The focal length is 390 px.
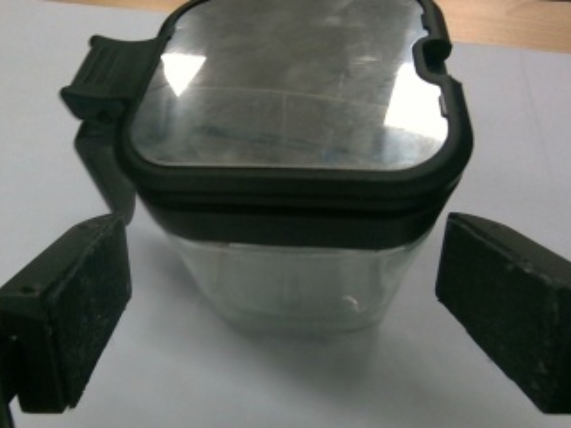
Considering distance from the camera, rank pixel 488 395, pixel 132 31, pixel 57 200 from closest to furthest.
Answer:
1. pixel 488 395
2. pixel 57 200
3. pixel 132 31

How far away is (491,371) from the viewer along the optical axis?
127 mm

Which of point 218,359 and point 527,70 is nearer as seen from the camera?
point 218,359

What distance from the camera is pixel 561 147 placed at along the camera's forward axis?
17.2cm

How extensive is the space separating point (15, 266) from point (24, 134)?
0.087m

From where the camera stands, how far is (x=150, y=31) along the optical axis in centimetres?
25.0

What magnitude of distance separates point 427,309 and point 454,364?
19 millimetres

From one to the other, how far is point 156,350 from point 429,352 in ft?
0.309

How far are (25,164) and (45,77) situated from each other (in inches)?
2.94

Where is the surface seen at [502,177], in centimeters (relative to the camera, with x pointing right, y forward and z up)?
(8.8, 16.6, 1.5)

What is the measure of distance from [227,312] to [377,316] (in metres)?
0.052

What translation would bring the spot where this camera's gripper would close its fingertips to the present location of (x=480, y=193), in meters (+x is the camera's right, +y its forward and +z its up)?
(0.079, 0.050, 0.017)

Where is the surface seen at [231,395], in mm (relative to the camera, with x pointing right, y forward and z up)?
(-18, 127, -60)

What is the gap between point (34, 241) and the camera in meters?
0.166

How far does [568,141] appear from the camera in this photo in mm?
174

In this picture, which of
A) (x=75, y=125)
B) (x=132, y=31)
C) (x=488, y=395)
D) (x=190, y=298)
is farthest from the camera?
(x=132, y=31)

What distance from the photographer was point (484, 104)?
0.190 metres

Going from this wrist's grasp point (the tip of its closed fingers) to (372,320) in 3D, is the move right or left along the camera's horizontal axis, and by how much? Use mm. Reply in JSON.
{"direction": "right", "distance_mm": 30}

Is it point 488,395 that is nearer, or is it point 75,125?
point 488,395

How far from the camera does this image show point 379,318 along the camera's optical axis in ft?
0.448

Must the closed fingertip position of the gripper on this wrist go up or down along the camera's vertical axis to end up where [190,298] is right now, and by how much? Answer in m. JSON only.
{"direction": "down", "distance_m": 0.024}

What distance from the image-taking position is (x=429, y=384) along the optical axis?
126 millimetres

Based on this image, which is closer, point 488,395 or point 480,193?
point 488,395

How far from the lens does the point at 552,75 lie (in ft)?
0.643

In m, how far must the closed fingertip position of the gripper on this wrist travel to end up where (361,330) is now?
0.048

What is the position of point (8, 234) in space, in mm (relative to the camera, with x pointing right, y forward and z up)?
(-129, 168, -10)

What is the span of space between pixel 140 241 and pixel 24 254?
54mm
